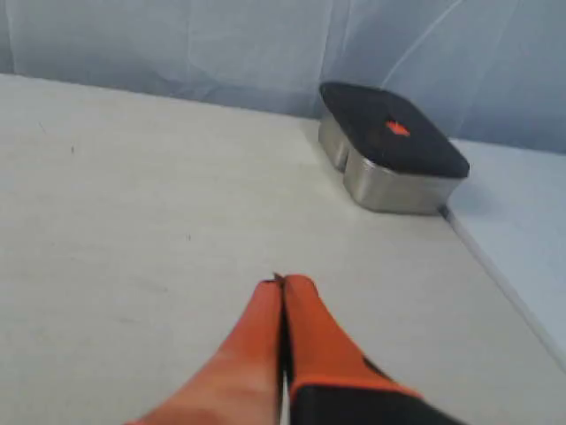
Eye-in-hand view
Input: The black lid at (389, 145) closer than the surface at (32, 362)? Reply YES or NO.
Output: NO
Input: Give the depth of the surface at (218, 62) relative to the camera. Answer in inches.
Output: 26.6 inches
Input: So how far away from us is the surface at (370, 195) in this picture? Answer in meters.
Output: 0.506 meters
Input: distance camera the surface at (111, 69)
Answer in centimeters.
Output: 65.6 centimeters
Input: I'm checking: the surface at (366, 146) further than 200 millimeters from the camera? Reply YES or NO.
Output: YES
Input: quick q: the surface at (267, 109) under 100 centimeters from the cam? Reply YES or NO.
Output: YES
